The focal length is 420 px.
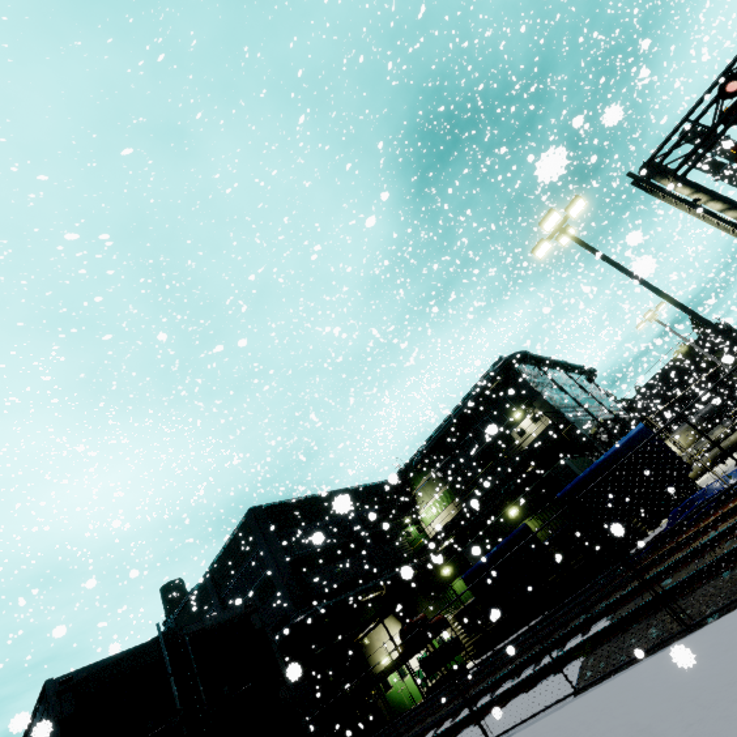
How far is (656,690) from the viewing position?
4984mm

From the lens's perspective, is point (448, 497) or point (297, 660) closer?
point (297, 660)

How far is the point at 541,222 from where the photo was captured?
15.1 meters

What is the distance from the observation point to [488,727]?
24.5 feet

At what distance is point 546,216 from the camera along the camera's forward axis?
15.0m

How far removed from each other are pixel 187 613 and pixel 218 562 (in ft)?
23.6

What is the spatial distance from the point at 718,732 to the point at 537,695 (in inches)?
178

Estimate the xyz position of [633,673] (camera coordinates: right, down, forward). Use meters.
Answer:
(3.70, 4.29, 5.88)

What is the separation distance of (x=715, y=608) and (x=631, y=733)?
223 centimetres

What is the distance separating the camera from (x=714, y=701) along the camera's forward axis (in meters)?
4.13

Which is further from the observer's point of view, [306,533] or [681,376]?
[681,376]

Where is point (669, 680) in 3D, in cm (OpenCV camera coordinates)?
(356, 370, 497)

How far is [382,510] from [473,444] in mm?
9988

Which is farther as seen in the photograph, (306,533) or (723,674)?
(306,533)

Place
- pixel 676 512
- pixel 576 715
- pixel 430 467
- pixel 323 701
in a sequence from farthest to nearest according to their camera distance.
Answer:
1. pixel 430 467
2. pixel 323 701
3. pixel 676 512
4. pixel 576 715

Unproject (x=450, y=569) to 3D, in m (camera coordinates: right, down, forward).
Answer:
(5.35, 13.29, 27.54)

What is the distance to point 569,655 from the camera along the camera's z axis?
7.84 m

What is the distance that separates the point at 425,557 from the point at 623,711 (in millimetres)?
30688

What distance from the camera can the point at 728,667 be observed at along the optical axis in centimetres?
440

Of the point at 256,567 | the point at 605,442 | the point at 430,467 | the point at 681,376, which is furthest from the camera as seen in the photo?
the point at 681,376

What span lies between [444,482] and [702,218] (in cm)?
2863

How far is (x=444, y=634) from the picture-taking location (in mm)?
9046

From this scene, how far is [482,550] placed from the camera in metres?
26.3
